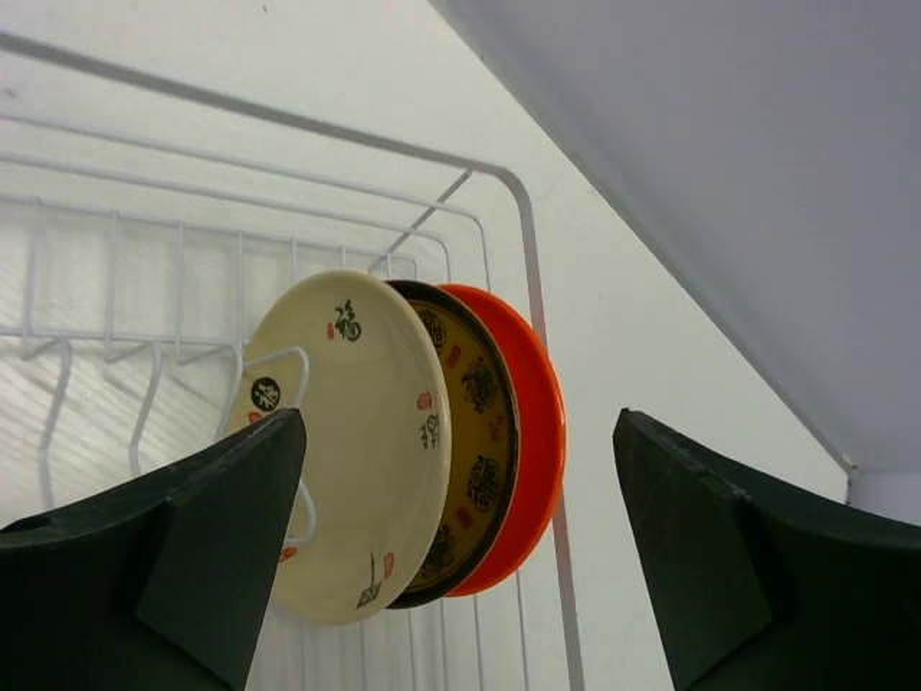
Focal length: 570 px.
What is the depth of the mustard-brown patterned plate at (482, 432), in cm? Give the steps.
True size ≈ 12.1 cm
Edges: (453, 298), (456, 586)
Size in the image = √((456 − 453)² + (586 − 298)²) = 288 px
Distance = focal length × true size ÷ size in the image = 570 × 12.1 ÷ 288 = 23.9 cm
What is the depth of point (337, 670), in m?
0.305
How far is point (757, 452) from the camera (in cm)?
57.8
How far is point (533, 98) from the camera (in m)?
0.503
